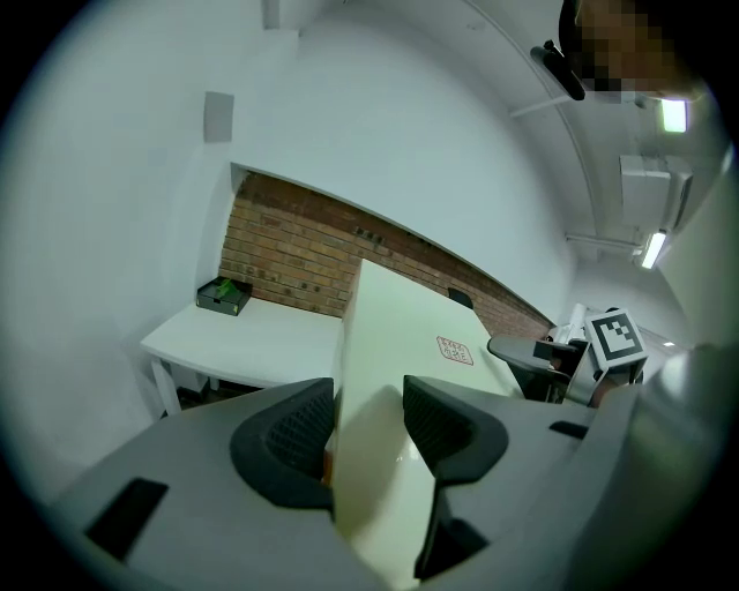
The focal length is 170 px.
Prompt: Which one is farther, camera-wise: pixel [345, 455] or the white table at [248, 335]?
Response: The white table at [248, 335].

Prompt: Say whether the brick wall at [289, 260] is located less than 200 cm from the camera that shot this. Return a boolean.
Response: True

Prompt: How far back from the lens is pixel [277, 191]?
Response: Roughly 85.3 cm.

Prompt: For this image, determine the depth of pixel [232, 358].
Response: Roughly 50.9 cm.

Prompt: Camera-to-small dark box at [223, 297] range?
Response: Roughly 68.6 cm.

Prompt: Which is at less depth: pixel [494, 307] or the cream board at [400, 348]?
Response: The cream board at [400, 348].

